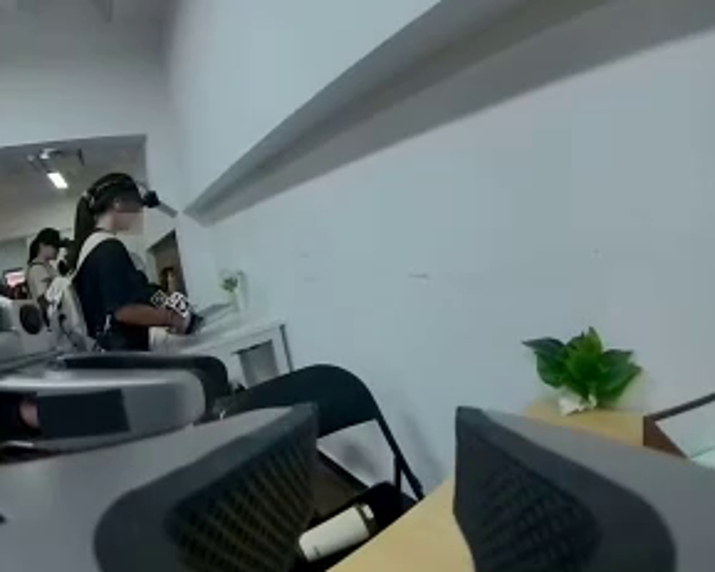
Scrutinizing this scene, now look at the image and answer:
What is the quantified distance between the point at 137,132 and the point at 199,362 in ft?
10.31

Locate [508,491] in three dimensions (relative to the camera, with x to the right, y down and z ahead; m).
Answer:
(0.036, 0.052, 0.084)

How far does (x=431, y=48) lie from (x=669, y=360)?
75.2 cm

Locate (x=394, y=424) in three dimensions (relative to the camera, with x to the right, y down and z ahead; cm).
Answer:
(12.1, 47.2, 124.8)

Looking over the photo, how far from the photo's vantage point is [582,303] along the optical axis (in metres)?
0.62

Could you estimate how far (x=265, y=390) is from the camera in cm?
97.1

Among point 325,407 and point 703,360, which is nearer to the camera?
point 703,360

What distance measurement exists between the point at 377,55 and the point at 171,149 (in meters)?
2.61

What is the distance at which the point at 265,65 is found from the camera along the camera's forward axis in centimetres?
105.1

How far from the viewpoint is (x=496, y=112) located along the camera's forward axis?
64.9cm

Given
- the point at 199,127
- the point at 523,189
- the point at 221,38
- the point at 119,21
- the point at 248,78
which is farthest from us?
the point at 119,21

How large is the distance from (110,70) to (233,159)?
206.5cm

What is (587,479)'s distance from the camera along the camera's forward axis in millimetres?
67

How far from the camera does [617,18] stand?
0.41 m

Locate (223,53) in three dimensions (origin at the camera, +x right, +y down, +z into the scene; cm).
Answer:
(-58.8, -97.0, 135.9)

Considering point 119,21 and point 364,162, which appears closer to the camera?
point 364,162

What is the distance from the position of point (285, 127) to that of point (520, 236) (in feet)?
2.61

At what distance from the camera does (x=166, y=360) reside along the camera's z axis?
0.567 ft

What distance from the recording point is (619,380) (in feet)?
1.84

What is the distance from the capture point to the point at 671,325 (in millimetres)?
490

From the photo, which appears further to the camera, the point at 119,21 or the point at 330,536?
the point at 119,21

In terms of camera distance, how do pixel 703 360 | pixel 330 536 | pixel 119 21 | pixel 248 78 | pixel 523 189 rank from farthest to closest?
pixel 119 21, pixel 248 78, pixel 330 536, pixel 523 189, pixel 703 360

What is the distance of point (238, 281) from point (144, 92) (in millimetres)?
1834
